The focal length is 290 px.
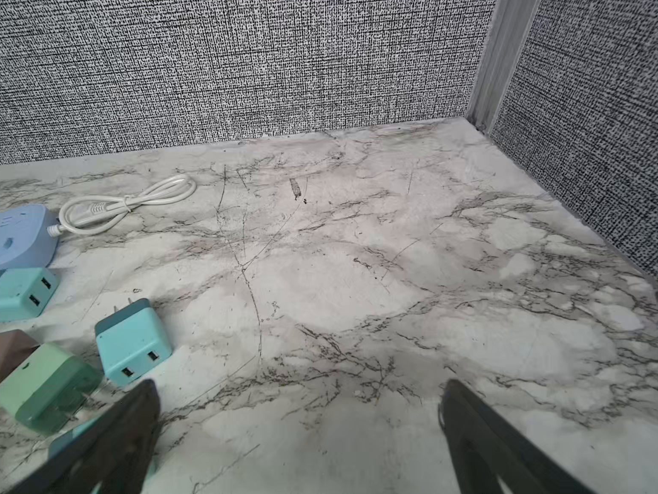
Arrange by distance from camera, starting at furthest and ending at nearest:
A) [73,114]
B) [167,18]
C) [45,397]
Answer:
[73,114], [167,18], [45,397]

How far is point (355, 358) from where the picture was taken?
21.9cm

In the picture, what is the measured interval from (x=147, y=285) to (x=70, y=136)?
394 millimetres

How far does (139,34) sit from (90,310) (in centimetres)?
37.8

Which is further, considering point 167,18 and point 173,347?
point 167,18

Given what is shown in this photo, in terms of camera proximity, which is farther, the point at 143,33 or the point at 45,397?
the point at 143,33

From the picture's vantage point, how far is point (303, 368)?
21.3 cm

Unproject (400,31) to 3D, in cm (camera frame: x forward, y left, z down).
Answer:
(43.8, -10.8, -31.1)

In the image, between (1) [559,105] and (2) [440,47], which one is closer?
(1) [559,105]

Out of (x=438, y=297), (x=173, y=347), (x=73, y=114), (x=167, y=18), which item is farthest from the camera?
(x=73, y=114)

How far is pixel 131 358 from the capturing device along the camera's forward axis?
191 millimetres

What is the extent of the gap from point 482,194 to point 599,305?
14.6 cm

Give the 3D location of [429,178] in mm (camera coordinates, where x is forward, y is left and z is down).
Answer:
(376, -126, -83)

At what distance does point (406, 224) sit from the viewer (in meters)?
0.317

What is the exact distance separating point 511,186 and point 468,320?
201 millimetres

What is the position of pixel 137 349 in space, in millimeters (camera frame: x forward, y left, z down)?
(193, 136, 68)

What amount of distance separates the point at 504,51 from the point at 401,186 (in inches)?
11.76

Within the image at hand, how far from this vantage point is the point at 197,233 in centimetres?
30.9

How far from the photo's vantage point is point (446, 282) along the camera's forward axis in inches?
10.52

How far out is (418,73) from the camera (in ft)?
1.579

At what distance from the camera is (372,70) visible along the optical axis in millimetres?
466

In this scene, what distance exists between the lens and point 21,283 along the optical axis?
0.748ft

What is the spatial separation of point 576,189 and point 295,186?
1.189ft
